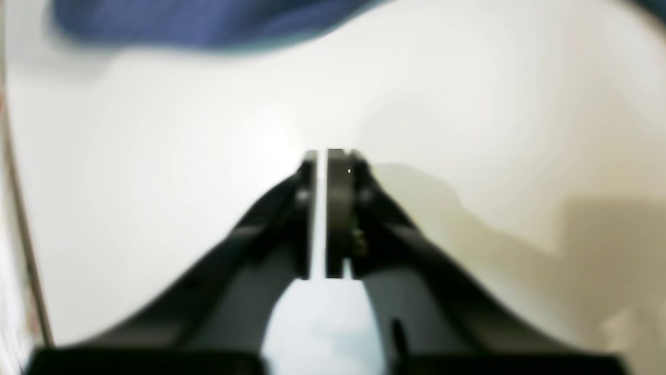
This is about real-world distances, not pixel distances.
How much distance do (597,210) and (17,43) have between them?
1.192 feet

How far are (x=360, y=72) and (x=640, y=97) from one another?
109 mm

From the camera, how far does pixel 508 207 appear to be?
12.3 centimetres

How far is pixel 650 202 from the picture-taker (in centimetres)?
10.9

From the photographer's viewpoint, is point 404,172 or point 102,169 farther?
point 102,169

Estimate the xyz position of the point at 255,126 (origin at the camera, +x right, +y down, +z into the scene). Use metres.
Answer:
(-0.041, -0.032, 0.158)

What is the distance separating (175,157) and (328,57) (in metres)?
0.104

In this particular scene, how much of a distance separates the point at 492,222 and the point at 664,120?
0.230 feet

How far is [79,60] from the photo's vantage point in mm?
196

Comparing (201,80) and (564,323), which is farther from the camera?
(201,80)

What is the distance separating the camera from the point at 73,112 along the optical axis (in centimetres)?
19.8

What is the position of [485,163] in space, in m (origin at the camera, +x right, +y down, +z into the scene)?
(0.064, -0.010, 0.125)

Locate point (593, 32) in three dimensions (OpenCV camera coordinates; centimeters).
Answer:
(10.0, -6.0, 11.3)

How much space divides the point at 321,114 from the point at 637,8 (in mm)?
129

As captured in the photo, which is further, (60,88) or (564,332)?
(60,88)

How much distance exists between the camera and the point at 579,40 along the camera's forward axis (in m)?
0.114

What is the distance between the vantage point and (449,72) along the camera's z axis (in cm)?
12.9

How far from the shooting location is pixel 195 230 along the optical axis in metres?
0.170

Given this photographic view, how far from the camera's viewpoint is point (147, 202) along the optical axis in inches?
7.08

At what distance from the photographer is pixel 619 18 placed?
0.362 ft

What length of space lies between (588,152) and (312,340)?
0.146 m
